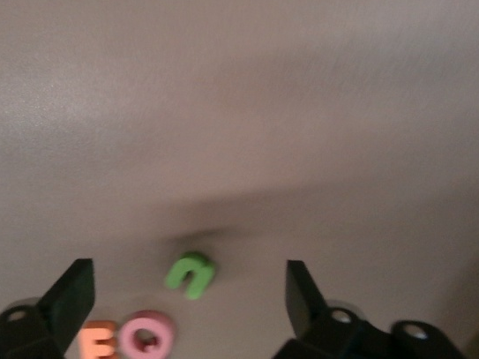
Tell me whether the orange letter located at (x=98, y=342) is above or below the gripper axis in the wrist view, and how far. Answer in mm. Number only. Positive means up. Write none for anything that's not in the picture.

-67

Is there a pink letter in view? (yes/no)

Yes

